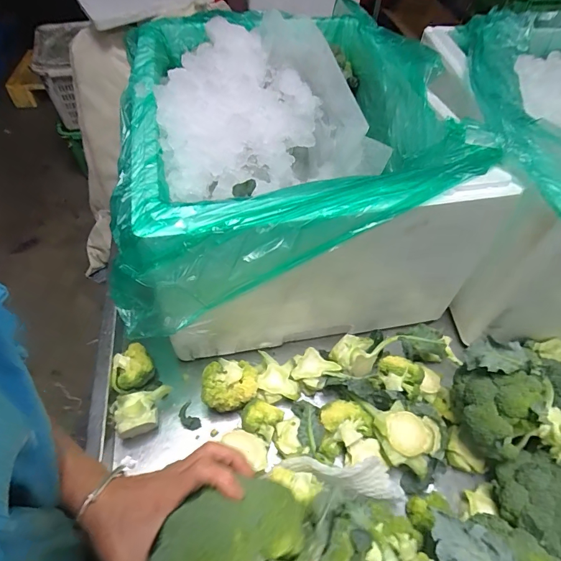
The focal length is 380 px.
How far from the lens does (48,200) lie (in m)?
1.870

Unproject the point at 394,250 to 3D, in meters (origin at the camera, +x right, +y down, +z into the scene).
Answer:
(0.128, -0.034, 0.435)

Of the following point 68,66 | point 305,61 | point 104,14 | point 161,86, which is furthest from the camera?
point 68,66

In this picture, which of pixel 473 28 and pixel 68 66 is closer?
pixel 473 28

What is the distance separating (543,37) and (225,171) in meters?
0.697

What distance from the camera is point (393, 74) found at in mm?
592

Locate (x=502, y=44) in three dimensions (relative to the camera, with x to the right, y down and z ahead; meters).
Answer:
(0.351, -0.374, 0.621)

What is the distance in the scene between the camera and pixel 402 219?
1.294ft

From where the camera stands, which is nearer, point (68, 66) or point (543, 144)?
point (543, 144)

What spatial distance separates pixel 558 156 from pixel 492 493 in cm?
37.3

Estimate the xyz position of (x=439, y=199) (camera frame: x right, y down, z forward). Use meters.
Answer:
(0.164, -0.083, 0.401)

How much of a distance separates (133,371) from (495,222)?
18.20 inches

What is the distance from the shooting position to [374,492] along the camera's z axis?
408 mm

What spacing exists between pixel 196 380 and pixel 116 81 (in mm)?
1092

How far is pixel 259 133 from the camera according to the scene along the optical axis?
472 mm

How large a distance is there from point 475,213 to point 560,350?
0.904ft

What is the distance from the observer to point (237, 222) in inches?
14.03

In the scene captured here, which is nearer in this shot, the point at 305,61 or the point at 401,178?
the point at 401,178

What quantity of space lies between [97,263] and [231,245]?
54.25 inches

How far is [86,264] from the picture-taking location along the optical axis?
1.609m

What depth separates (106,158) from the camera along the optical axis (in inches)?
52.20

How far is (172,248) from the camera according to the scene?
354 mm

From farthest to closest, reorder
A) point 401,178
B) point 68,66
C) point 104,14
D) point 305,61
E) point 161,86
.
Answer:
point 68,66 → point 104,14 → point 305,61 → point 161,86 → point 401,178
